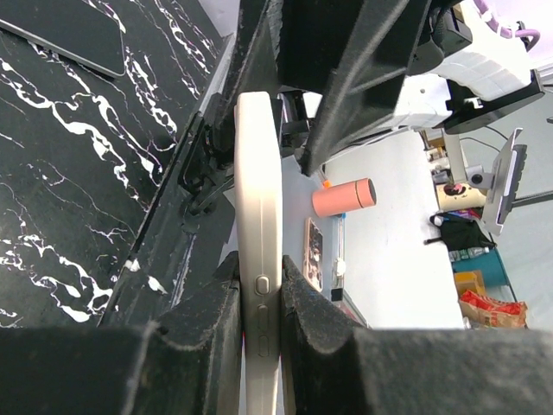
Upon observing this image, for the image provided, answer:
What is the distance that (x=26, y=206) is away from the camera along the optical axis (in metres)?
0.281

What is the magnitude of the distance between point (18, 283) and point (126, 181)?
0.478 feet

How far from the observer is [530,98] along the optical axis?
0.439m

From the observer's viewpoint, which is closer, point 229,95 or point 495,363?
point 495,363

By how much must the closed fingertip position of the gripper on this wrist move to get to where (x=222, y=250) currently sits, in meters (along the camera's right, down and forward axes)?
(-0.066, 0.038, 0.353)

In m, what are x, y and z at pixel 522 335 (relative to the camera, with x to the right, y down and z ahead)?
(0.022, 0.011, 0.033)

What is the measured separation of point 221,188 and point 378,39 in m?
0.382

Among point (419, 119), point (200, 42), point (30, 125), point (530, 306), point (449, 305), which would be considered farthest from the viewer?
point (530, 306)

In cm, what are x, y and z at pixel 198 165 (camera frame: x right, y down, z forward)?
(-10.2, -5.5, 48.6)

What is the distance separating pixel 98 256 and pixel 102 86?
0.581 feet

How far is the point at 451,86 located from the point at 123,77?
40.5 cm

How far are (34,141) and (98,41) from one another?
0.146m

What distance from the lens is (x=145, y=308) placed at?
1.197 ft

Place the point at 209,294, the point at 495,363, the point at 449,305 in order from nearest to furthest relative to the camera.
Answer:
the point at 495,363, the point at 209,294, the point at 449,305

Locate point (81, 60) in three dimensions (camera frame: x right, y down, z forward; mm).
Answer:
(-188, -142, 352)

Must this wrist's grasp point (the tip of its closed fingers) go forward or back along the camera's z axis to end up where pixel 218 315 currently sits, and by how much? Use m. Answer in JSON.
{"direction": "back", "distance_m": 0.067}

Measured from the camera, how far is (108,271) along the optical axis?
1.096ft

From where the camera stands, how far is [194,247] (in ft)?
1.482

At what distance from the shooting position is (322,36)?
0.619ft

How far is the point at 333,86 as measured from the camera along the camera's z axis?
0.455 ft

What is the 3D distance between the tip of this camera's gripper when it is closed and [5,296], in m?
0.216

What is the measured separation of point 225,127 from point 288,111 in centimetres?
32.0

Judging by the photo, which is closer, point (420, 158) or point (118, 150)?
point (118, 150)

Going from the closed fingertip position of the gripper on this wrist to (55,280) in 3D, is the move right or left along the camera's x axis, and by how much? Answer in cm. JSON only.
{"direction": "left", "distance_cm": 16.8}

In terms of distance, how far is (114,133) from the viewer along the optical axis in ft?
1.249

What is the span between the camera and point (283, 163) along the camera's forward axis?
76.8 centimetres
